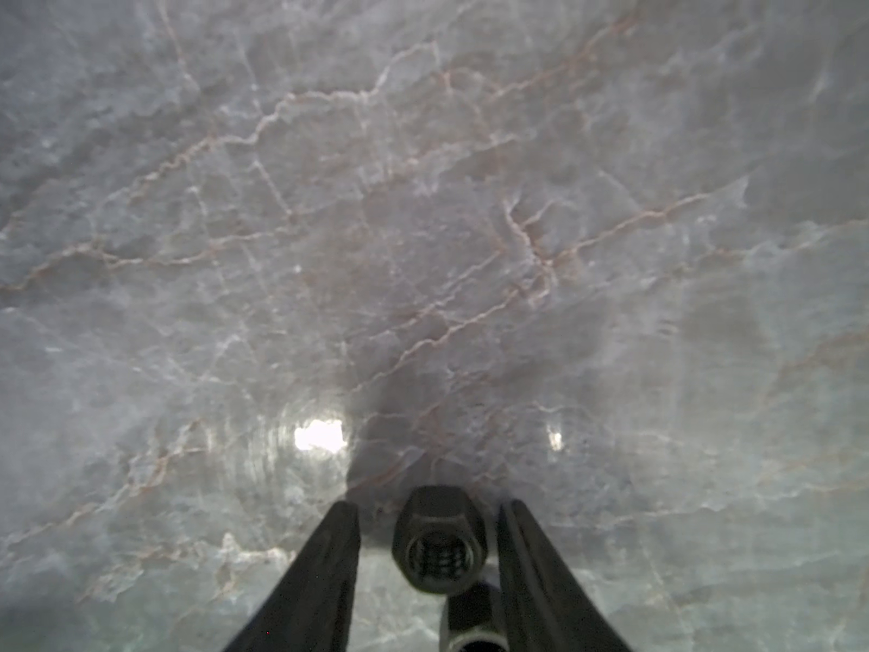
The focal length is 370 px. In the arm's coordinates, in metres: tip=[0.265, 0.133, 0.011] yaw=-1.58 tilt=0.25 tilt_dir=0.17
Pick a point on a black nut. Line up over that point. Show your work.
Black nut: pixel (441, 528)
Going straight down, the gripper lands at: (424, 526)
Offset right in the picture ≈ 0.004 m
Offset up in the picture ≈ 0.010 m
Picture right, in the arm's axes = (cos(yaw), sin(yaw)) = (cos(-1.58), sin(-1.58)) = (-0.009, -1.000)
Picture up, in the arm's axes = (-sin(yaw), cos(yaw)) = (1.000, -0.009)
Move = offset right × picture right + offset up × picture up = 0.004 × (-0.009, -1.000) + 0.010 × (1.000, -0.009) = (0.010, -0.004) m
New position = tip + move = (0.265, 0.133) + (0.010, -0.004) = (0.275, 0.129) m
Length of the move = √(0.010² + (-0.004)²) = 0.011 m
Lined up before the move (within 0.02 m)? 0.011 < 0.02, so yes
